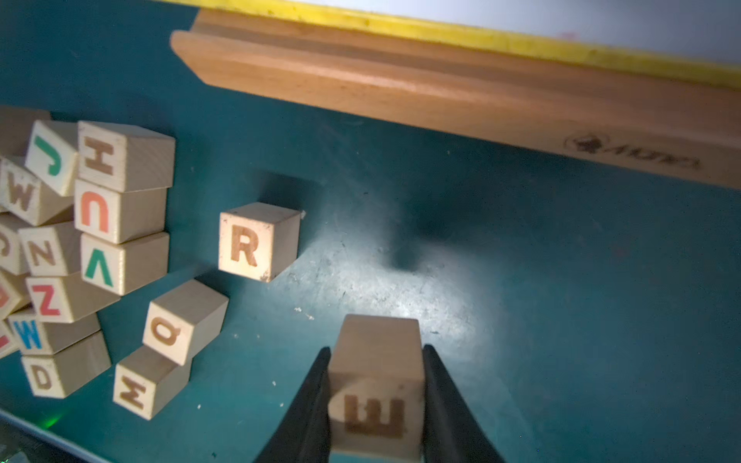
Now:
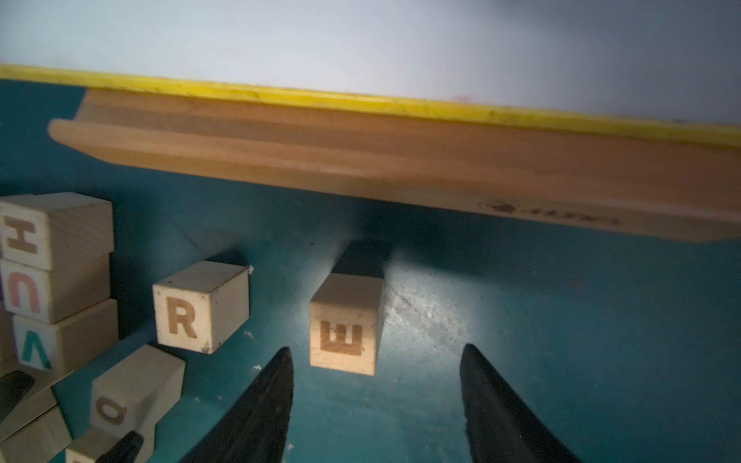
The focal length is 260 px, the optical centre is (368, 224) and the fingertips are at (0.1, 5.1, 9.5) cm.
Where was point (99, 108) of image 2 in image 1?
[212, 26]
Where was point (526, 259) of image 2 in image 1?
[575, 223]
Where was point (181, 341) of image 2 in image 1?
[241, 268]
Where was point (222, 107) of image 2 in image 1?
[329, 33]
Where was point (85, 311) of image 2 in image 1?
[144, 239]
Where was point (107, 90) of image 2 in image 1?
[219, 11]
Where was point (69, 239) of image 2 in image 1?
[140, 165]
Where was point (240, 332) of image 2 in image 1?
[285, 274]
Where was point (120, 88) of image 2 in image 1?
[234, 9]
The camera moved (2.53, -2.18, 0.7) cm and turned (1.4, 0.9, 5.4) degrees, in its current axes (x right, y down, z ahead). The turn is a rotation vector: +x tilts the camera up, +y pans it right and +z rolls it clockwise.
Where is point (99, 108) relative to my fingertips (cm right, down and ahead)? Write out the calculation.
In image 1: (212, 26)
Lens distortion: small
Without the rotation = (212, 26) rotated by (-1.4, -0.9, -5.4) degrees = (192, 49)
Parallax in x = 192 - 99 = 93 px
Pixels from centre = 192 - 368 = -176 px
Depth = (focal length * move right - pixels from centre * move ahead) / parallax = (260 * 2.53 - (-176) * 0.7) / 93 = (657.8 - (-123.2)) / 93 = 781 / 93 = 8.4 cm
Right of the camera ≈ -8.7 cm
Down from the camera ≈ -3.5 cm
Offset = (right, down, depth) - fingertips = (-8.7, -3.5, 8.4) - (0.1, 5.1, 9.5) = (-8.8, -8.6, -1.1) cm
Between the fingers? no
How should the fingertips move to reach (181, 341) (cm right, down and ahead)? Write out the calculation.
In image 1: (241, 268)
Lens distortion: small
Without the rotation = (241, 268) rotated by (-1.4, -0.9, -5.4) degrees = (240, 287)
Parallax in x = 240 - 181 = 59 px
Pixels from centre = 240 - 368 = -128 px
Depth = (focal length * move right - pixels from centre * move ahead) / parallax = (260 * 2.53 - (-128) * 0.7) / 59 = (657.8 - (-89.6)) / 59 = 747.4 / 59 = 12.7 cm
Right of the camera ≈ -9.2 cm
Down from the camera ≈ 5.4 cm
Offset = (right, down, depth) - fingertips = (-9.2, 5.4, 12.7) - (0.1, 5.1, 9.5) = (-9.3, 0.3, 3.2) cm
Between the fingers? no
